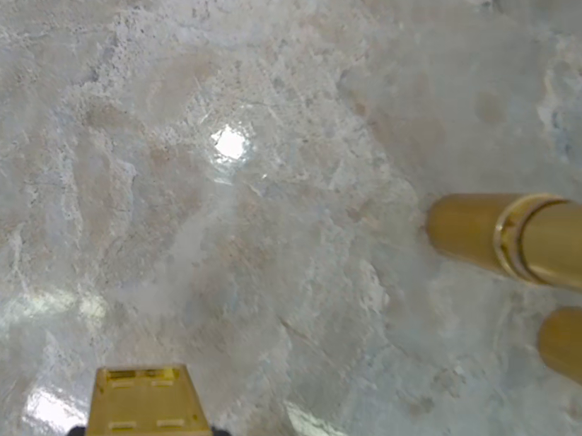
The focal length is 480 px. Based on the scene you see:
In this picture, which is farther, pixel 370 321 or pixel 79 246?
pixel 370 321

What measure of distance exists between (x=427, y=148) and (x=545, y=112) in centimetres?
3.5

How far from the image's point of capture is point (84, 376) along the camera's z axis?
0.142 m

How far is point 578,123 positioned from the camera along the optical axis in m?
0.168

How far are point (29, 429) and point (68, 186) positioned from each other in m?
0.074

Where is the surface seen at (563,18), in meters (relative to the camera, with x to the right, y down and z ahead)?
(0.076, -0.056, 0.164)

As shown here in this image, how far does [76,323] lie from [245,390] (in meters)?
0.056

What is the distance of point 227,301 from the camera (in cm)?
14.9

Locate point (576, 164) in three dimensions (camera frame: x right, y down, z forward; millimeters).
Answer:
(80, -16, 168)

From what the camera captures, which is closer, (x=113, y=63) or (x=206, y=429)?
(x=206, y=429)

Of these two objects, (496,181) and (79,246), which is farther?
(496,181)

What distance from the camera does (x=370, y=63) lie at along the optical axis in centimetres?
15.3

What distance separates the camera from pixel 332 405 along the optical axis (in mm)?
158

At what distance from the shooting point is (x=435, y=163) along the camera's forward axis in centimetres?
16.0

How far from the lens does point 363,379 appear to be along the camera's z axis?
6.27 inches

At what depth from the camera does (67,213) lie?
5.39 inches

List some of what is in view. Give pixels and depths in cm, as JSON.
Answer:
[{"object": "square gold lipstick", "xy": [143, 408], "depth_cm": 9.0}]

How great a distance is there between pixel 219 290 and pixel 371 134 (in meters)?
0.064
